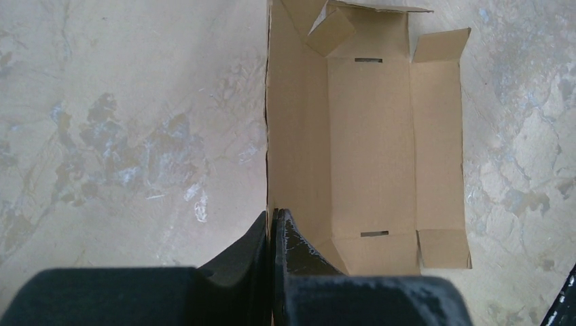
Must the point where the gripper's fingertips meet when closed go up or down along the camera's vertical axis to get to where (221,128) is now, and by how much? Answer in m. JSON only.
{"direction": "up", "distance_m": 0.062}

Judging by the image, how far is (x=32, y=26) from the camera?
0.31 m

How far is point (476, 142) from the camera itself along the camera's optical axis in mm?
304

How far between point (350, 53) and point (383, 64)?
37 millimetres

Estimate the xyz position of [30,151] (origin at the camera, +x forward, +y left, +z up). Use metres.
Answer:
(0.314, 0.283, 0.014)

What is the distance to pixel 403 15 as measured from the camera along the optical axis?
0.30 meters

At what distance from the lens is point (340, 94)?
0.30 metres

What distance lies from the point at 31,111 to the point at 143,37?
146 millimetres

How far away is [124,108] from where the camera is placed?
1.020 ft

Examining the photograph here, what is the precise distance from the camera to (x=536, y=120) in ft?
0.99

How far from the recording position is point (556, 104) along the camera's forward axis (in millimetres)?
302

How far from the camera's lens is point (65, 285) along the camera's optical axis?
34 millimetres

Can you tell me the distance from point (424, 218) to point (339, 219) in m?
0.09

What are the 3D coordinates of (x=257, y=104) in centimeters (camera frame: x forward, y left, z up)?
(30.8, 3.6, 6.2)

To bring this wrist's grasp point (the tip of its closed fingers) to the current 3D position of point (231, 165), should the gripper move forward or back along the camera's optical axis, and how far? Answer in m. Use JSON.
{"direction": "forward", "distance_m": 0.161}

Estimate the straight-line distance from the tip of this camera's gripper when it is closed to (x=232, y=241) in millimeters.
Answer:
181

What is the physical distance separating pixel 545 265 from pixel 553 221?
0.157 ft

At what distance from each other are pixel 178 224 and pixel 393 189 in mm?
229

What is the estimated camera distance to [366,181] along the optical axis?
303 mm

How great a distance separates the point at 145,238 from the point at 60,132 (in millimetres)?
146

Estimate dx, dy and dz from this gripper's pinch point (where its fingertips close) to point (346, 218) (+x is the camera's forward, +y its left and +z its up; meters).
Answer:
(0.155, -0.063, -0.031)

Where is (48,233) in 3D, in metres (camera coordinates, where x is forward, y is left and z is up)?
(0.315, 0.264, -0.076)
